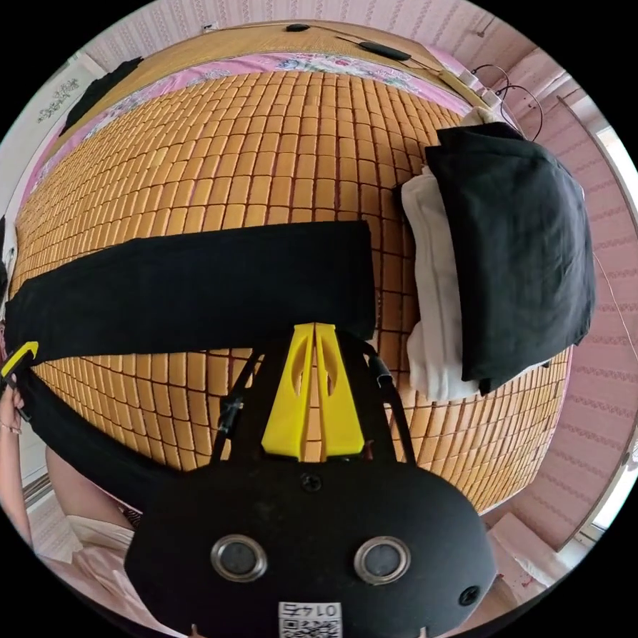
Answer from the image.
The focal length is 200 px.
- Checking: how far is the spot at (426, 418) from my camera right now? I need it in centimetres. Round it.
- about 16 cm
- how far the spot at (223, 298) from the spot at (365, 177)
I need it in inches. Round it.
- about 7 in
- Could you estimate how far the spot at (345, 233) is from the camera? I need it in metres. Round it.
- about 0.16 m
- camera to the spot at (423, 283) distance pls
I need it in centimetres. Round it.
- about 14 cm
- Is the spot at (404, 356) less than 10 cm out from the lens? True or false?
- false
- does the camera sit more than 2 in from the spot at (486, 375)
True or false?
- true
